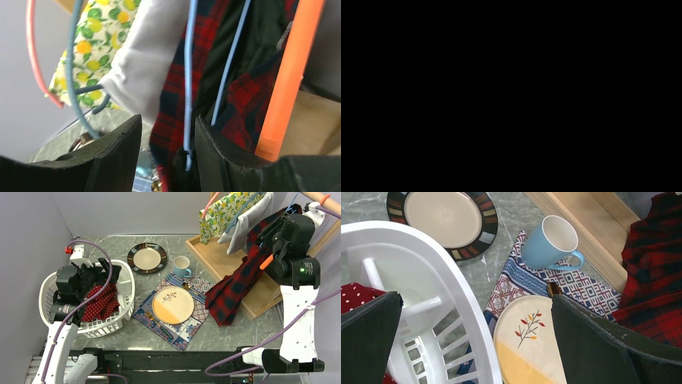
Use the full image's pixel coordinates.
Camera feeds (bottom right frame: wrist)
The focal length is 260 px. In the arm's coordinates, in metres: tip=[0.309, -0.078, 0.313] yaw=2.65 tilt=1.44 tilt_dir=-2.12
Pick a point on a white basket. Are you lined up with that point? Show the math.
White basket: pixel (454, 279)
Where the gripper would land, going straight down: (408, 372)
Gap right in the picture ≈ 0.021 m
Gap up in the picture ≈ 0.087 m
Picture right, in the arm's axes = (cos(yaw), sin(yaw)) = (cos(2.65), sin(2.65)) = (-0.882, 0.472)
Picture up, in the arm's axes = (-sin(yaw), cos(yaw)) = (-0.472, -0.882)
Move = gap right · picture right + gap up · picture up = 0.021 · (-0.882, 0.472) + 0.087 · (-0.472, -0.882) = (-0.060, -0.067) m
Target = tip + move = (0.309, -0.078) + (-0.060, -0.067) = (0.249, -0.145) m
Length of the move = √((-0.060)² + (-0.067)²) = 0.090 m
Lined up (within 0.02 m)? 0.090 ≥ 0.02, so no
